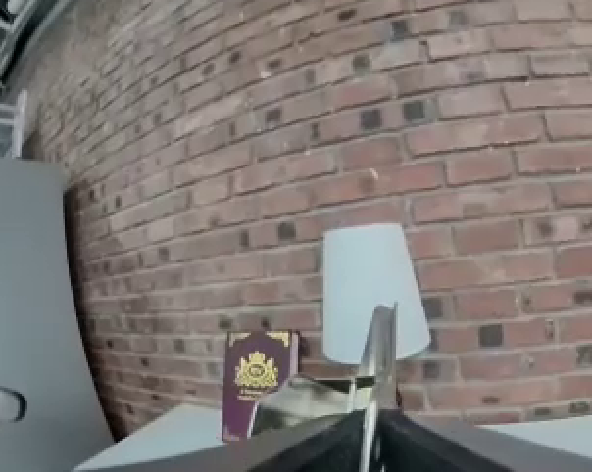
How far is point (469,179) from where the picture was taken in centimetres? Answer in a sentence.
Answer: Looking through the camera, point (469,179) is about 43.5 cm away.
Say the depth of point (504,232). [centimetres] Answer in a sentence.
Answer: The z-distance from the camera to point (504,232) is 40.6 cm.
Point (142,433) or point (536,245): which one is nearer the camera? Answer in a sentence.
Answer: For point (142,433) versus point (536,245), closer to the camera is point (536,245).
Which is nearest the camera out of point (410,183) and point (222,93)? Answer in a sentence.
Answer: Looking at point (410,183) and point (222,93), the camera sits closer to point (410,183).
